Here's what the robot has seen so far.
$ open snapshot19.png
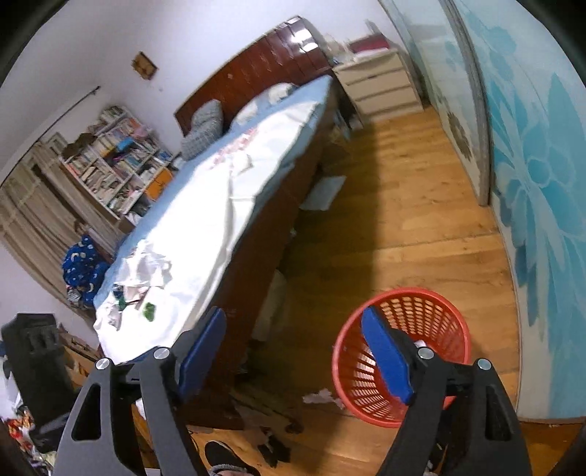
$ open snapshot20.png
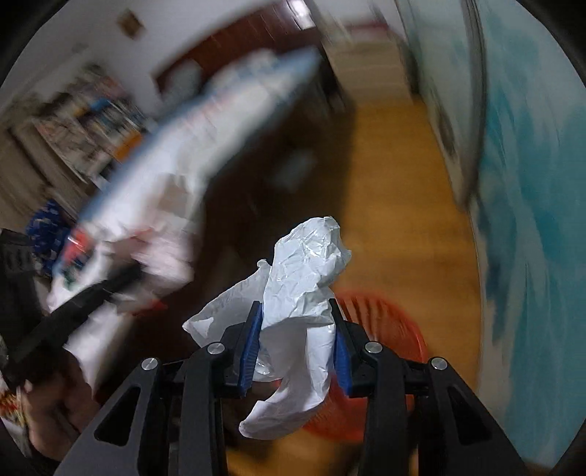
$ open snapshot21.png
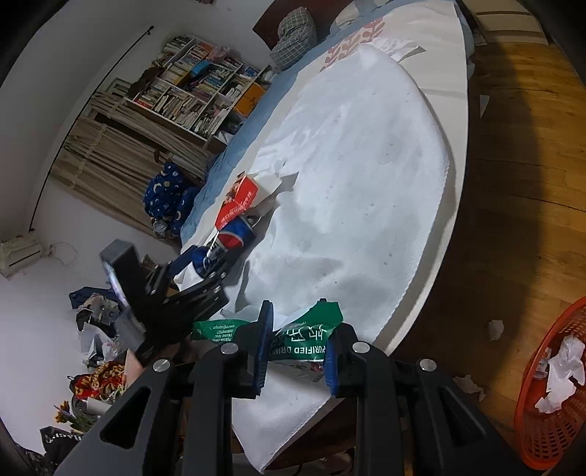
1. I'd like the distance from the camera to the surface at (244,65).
Roughly 80.9 in from the viewpoint.
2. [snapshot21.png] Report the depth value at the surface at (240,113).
The surface at (240,113) sits about 77.5 in away.
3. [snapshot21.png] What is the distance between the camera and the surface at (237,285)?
Depth: 10.5 in.
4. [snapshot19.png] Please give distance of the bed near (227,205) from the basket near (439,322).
roughly 20.7 in
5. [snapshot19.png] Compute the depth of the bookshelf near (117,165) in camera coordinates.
Somewhere near 77.6 in.
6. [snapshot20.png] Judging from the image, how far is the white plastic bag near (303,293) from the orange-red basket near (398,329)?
Straight line: 13.1 in.
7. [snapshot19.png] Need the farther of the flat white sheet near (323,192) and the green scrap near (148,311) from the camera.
Farther: the flat white sheet
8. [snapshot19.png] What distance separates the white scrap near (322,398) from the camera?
Estimated at 22.3 in.
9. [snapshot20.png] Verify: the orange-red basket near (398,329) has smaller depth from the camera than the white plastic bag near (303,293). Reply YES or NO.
NO
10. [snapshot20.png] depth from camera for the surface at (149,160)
The camera is 29.6 in from the surface at (149,160).
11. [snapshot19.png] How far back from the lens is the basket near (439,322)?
The depth is 15.2 in.
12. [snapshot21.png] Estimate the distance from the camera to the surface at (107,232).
I'd estimate 77.7 in.
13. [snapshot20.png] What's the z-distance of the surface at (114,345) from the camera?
Close to 10.2 in.
